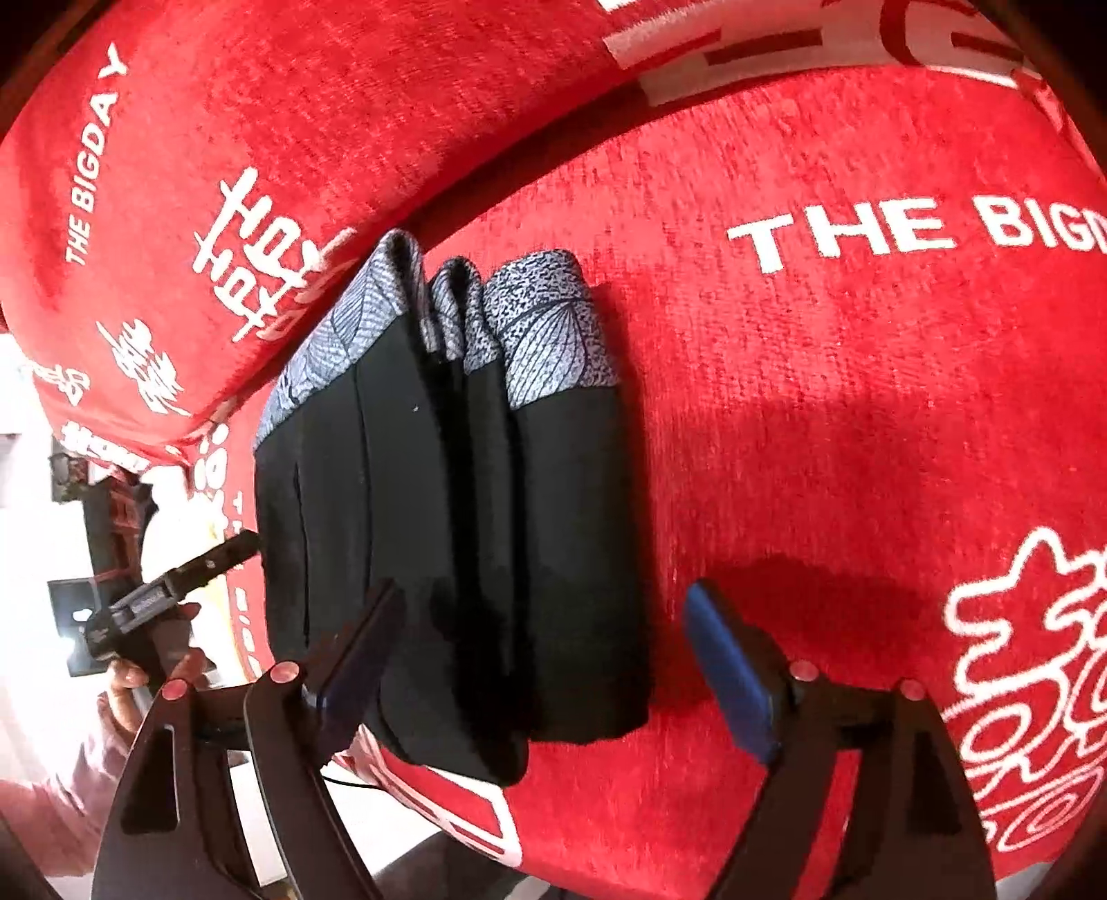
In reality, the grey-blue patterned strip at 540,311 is 35 millimetres wide.
